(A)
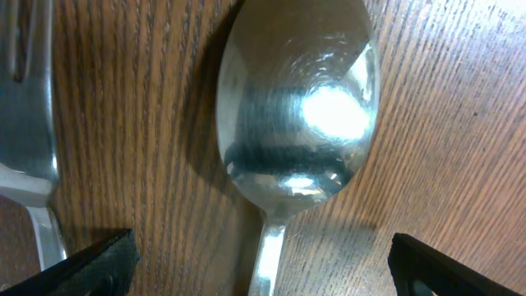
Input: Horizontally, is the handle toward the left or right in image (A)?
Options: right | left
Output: left
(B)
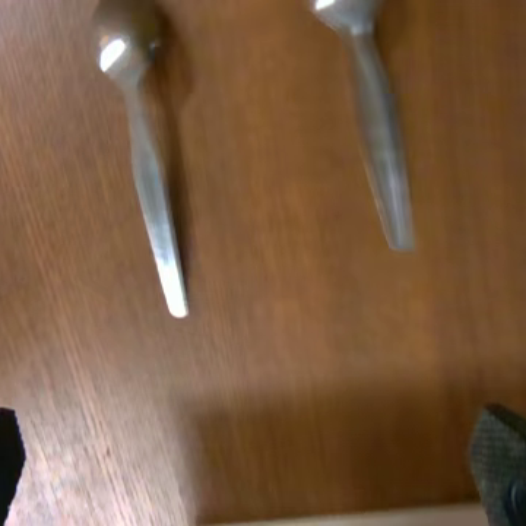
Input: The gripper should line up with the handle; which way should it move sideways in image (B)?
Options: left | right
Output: left
